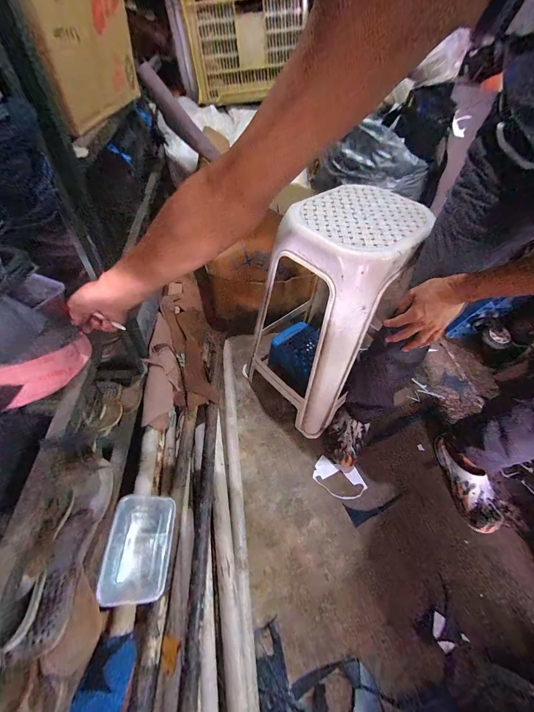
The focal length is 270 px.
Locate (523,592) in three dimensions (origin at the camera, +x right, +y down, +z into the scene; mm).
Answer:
(657, 606, 689)

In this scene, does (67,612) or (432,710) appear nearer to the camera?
(67,612)

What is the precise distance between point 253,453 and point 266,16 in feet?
5.187

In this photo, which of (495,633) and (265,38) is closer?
(495,633)

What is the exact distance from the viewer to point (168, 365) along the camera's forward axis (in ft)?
2.509

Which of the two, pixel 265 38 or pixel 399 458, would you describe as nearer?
pixel 399 458

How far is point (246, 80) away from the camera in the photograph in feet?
3.641

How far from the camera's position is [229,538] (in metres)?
0.641

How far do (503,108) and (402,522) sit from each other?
0.926 m

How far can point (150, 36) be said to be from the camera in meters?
1.007

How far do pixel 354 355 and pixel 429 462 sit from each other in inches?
20.42

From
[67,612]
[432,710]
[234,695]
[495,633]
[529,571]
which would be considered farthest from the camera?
[529,571]

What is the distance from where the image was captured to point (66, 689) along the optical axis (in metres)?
0.394

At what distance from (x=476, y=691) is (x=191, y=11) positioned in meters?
2.160

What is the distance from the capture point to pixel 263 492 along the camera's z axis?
0.786 m

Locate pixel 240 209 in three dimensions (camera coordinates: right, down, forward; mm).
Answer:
(-31, -171, 314)

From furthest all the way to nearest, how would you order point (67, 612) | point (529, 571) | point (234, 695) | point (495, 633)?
point (529, 571), point (495, 633), point (234, 695), point (67, 612)

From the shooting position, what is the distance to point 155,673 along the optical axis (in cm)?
46.8

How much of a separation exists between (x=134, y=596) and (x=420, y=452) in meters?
0.860

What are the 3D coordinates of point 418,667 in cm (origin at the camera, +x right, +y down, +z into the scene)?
(33.6, 69.1, 59.8)

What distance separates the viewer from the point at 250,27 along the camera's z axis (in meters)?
1.014

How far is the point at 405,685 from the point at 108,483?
2.502 ft

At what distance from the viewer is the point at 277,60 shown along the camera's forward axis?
1.081m
